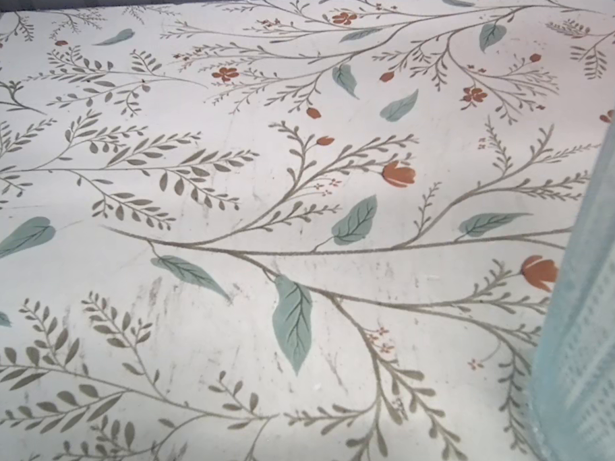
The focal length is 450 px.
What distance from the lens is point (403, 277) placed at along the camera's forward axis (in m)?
0.180

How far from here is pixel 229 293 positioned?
17.8 centimetres

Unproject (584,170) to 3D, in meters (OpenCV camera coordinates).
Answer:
(0.127, -0.025, 0.215)

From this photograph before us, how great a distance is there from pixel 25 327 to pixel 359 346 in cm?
12.9

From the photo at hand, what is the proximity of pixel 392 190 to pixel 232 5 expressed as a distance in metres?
0.204

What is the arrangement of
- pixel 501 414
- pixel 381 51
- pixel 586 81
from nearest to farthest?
pixel 501 414 → pixel 586 81 → pixel 381 51

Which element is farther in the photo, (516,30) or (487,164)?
(516,30)

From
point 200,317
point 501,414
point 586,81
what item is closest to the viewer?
point 501,414

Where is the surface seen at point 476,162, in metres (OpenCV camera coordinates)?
(0.080, -0.029, 0.221)

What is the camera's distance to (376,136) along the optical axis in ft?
0.780

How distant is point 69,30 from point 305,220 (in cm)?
24.1

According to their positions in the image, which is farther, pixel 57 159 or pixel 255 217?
pixel 57 159

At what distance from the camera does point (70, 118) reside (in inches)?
10.27

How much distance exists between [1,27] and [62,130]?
0.477 ft

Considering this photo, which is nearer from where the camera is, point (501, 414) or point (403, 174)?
point (501, 414)

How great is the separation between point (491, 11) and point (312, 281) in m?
0.233

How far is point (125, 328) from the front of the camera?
6.70 inches

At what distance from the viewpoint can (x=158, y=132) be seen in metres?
0.249

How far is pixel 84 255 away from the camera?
0.638ft

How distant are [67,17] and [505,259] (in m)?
0.336

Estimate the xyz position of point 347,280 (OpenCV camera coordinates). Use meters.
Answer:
(0.016, 0.019, 0.180)

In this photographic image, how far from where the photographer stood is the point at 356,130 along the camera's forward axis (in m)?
0.242

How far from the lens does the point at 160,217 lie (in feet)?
0.682
